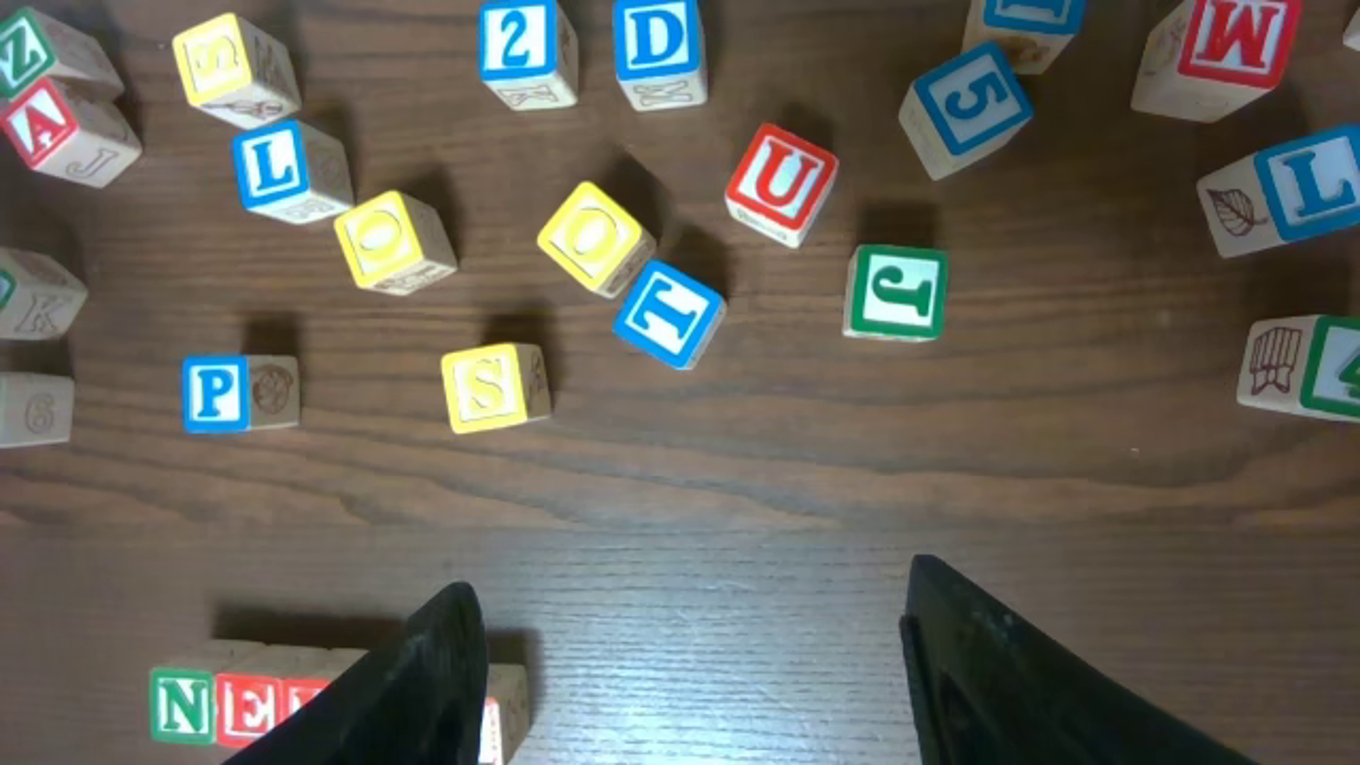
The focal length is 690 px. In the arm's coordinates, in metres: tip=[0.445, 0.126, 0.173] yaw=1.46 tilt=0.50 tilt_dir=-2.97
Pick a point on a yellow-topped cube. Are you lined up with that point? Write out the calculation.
Yellow-topped cube: pixel (598, 243)
Where the gripper would land: (743, 492)
Gap right in the image ~ -0.050 m
Gap up in the image ~ 0.092 m
Image right, in the arm's axes = (cos(yaw), sin(yaw)) = (cos(1.46), sin(1.46)) = (0.111, 0.994)
Image up, in the arm's axes = (-sin(yaw), cos(yaw)) = (-0.994, 0.111)
Move = gap right * image right + gap up * image up = -0.050 * (0.111, 0.994) + 0.092 * (-0.994, 0.111) = (-0.097, -0.039) m
New position = tip + move = (0.445, 0.126) + (-0.097, -0.039) = (0.348, 0.087) m
Distance to move = sqrt((-0.097)**2 + (-0.039)**2) = 0.105 m
Lined up (within 0.02 m)? 0.105 >= 0.02, so no
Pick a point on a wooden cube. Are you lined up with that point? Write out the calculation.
Wooden cube: pixel (234, 62)
Where the gripper would land: (743, 492)
Gap right in the image ~ -0.199 m
Gap up in the image ~ 0.169 m
Image right, in the arm's axes = (cos(yaw), sin(yaw)) = (cos(1.46), sin(1.46)) = (0.111, 0.994)
Image up, in the arm's axes = (-sin(yaw), cos(yaw)) = (-0.994, 0.111)
Move = gap right * image right + gap up * image up = -0.199 * (0.111, 0.994) + 0.169 * (-0.994, 0.111) = (-0.190, -0.179) m
New position = tip + move = (0.445, 0.126) + (-0.190, -0.179) = (0.255, -0.053) m
Distance to move = sqrt((-0.190)**2 + (-0.179)**2) = 0.261 m
Lined up (within 0.02 m)? 0.261 >= 0.02, so no
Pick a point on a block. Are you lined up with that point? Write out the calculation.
Block: pixel (780, 183)
Where the gripper would land: (743, 492)
Gap right in the image ~ 0.015 m
Gap up in the image ~ 0.110 m
Image right, in the arm's axes = (cos(yaw), sin(yaw)) = (cos(1.46), sin(1.46)) = (0.111, 0.994)
Image up, in the arm's axes = (-sin(yaw), cos(yaw)) = (-0.994, 0.111)
Move = gap right * image right + gap up * image up = 0.015 * (0.111, 0.994) + 0.110 * (-0.994, 0.111) = (-0.108, 0.027) m
New position = tip + move = (0.445, 0.126) + (-0.108, 0.027) = (0.337, 0.153) m
Distance to move = sqrt((-0.108)**2 + 0.027**2) = 0.111 m
Lined up (within 0.02 m)? 0.111 >= 0.02, so no
